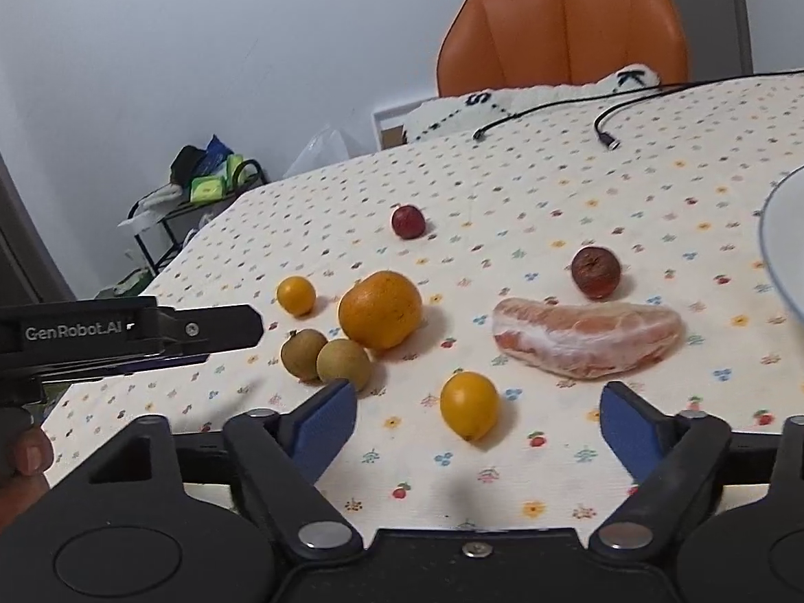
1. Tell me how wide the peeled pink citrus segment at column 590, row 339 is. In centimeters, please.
About 3.3 centimetres, judging by the image.
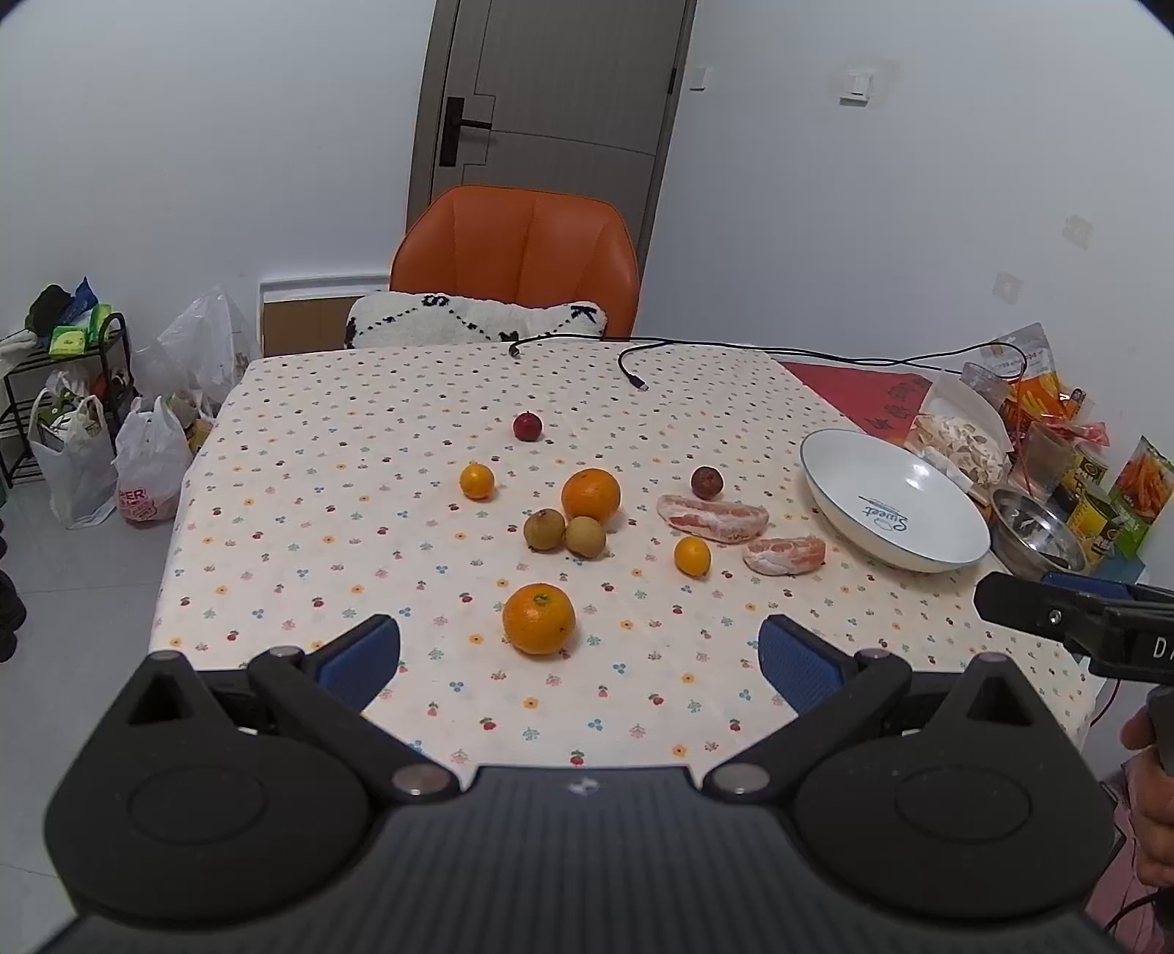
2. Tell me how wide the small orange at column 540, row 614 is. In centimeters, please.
About 3.8 centimetres, judging by the image.
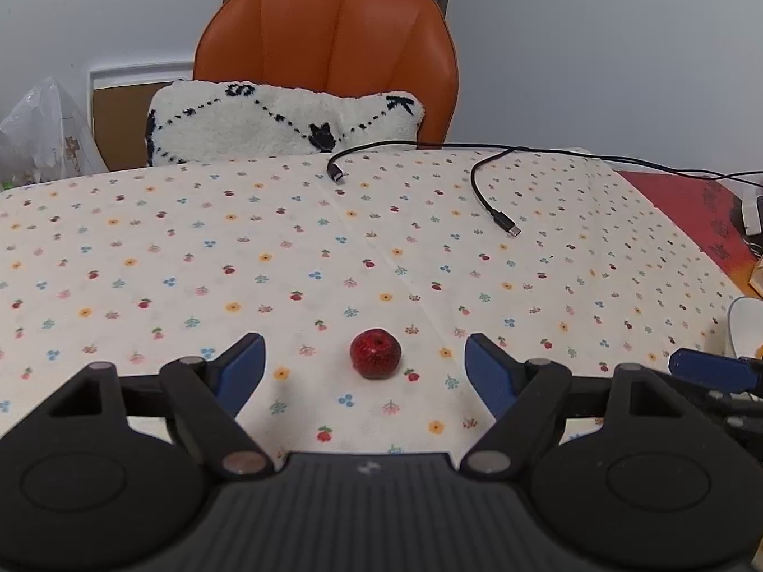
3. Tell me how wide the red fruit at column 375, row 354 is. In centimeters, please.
About 2.5 centimetres, judging by the image.
